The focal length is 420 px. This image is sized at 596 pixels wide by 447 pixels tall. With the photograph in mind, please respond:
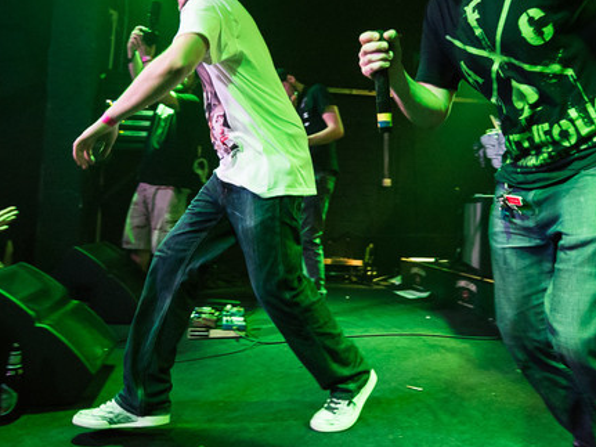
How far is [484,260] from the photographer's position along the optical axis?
4101 millimetres

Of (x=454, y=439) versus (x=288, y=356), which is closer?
(x=454, y=439)

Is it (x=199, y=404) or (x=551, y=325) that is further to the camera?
(x=199, y=404)

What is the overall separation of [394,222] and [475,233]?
9.88 feet

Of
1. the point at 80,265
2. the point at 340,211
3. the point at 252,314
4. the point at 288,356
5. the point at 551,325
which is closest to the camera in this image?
the point at 551,325

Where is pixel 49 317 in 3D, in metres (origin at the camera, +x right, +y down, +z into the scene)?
(-1.24, 0.46, 2.01)

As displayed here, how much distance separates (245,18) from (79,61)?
3193 mm

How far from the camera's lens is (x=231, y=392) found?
2.37 meters

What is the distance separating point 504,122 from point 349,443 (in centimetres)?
140

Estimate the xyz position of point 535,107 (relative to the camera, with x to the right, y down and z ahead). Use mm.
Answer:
(684, -347, 1276)

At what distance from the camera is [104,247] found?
13.0 ft

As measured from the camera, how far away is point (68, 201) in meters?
4.09

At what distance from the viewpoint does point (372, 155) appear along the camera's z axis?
713 centimetres

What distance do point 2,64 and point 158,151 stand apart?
2.27m

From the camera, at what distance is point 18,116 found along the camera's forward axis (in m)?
4.48

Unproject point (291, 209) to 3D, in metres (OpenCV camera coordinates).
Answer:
(-0.04, -0.07, 1.77)

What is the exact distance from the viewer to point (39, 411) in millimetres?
2029

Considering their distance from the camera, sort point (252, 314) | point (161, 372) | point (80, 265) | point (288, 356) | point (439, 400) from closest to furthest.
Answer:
point (161, 372), point (439, 400), point (288, 356), point (80, 265), point (252, 314)

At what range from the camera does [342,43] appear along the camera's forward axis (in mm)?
6908

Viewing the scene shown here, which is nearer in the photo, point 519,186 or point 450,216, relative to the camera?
point 519,186

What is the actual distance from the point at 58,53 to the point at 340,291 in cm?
422

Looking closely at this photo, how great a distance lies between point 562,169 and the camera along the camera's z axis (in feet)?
4.19

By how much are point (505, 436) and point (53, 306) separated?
224 cm
